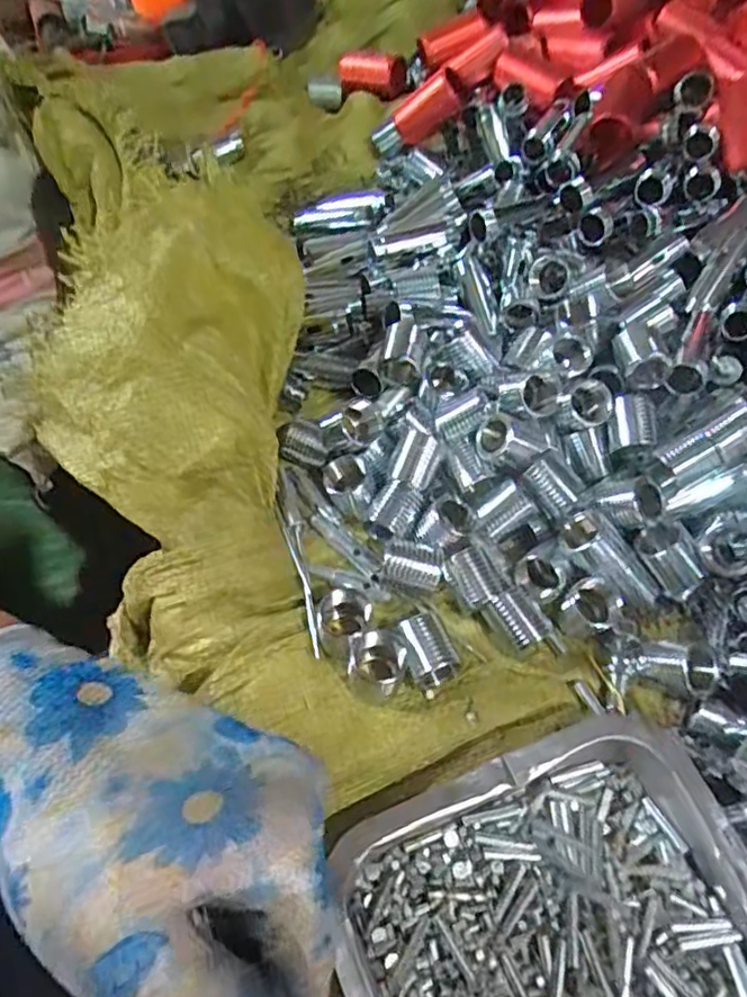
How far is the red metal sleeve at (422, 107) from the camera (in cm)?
62.1
